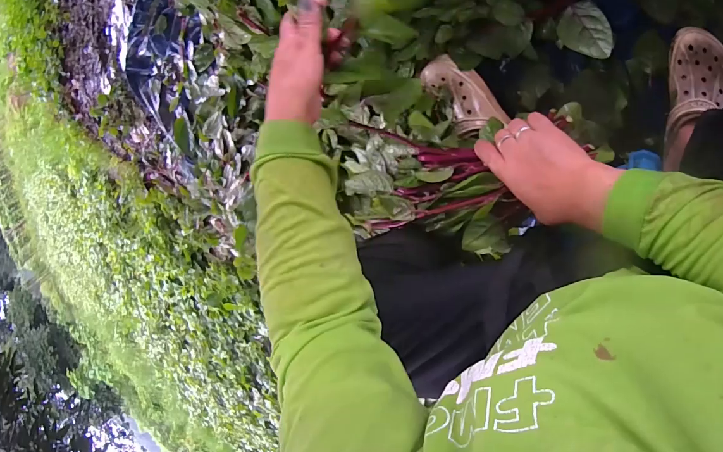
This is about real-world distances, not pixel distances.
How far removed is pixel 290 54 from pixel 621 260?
378 mm

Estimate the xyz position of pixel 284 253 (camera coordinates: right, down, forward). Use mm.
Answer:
(-69, 24, 340)

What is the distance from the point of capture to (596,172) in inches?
11.87

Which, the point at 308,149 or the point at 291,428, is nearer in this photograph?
the point at 291,428

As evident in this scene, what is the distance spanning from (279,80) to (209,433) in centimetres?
665.4

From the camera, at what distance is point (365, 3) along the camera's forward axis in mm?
328

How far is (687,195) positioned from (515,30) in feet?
1.259

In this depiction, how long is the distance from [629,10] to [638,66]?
0.285 ft

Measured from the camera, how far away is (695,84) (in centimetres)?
34.4

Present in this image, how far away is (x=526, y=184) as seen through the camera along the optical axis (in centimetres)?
37.0

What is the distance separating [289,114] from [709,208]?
14.30 inches

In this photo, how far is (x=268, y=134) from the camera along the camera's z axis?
35.8cm

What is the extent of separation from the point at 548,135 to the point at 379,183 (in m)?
0.263

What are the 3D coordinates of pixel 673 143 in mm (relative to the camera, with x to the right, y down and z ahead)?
(413, -118, 391)

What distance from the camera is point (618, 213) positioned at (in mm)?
265

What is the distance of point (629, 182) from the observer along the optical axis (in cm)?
25.5

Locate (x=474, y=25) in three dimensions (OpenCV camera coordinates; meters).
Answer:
(0.154, -0.301, 0.504)

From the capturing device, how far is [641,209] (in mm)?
244

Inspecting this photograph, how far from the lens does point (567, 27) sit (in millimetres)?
432
